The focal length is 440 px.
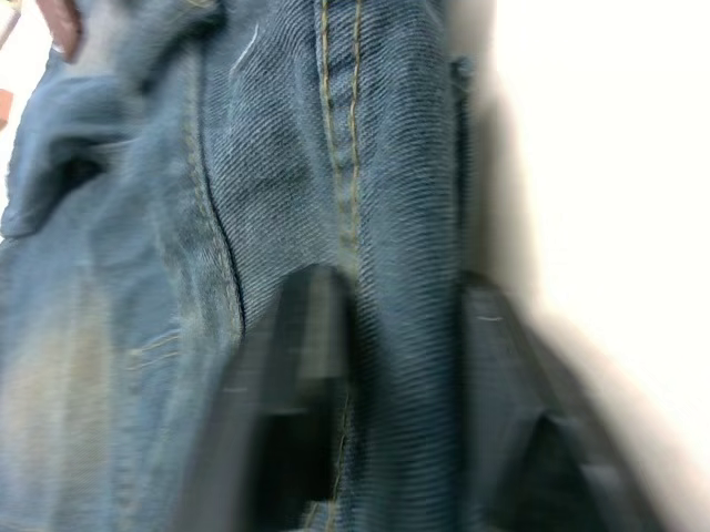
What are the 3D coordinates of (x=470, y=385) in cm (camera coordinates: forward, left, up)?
(7.2, -1.9, -2.0)

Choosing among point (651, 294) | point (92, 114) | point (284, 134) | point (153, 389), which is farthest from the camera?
point (92, 114)

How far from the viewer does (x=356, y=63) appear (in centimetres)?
9.0

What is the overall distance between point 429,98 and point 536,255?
0.037 metres

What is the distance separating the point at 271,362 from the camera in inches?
2.53

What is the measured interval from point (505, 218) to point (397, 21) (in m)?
0.045

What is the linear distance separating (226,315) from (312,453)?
6.1cm

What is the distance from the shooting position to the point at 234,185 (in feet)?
0.371

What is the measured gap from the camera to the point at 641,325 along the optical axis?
0.074 meters

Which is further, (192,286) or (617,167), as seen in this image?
(192,286)

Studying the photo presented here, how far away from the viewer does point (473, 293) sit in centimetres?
7.8

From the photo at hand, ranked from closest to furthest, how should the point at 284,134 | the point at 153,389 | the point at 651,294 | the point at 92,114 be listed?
the point at 651,294 < the point at 284,134 < the point at 153,389 < the point at 92,114

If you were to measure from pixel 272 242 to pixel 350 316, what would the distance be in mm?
36

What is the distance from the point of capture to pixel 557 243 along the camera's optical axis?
8.3 centimetres

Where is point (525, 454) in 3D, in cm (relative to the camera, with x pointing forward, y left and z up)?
(6.1, -2.4, -2.7)

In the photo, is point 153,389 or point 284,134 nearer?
point 284,134

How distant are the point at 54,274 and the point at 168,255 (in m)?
0.126

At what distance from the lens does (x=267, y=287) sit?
109mm

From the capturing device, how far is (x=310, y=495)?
0.205 ft

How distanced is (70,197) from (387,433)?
21.6 centimetres

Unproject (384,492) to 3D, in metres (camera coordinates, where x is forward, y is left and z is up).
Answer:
(0.074, -0.005, -0.039)

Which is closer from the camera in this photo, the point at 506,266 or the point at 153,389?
the point at 506,266

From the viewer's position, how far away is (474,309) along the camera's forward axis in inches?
2.93
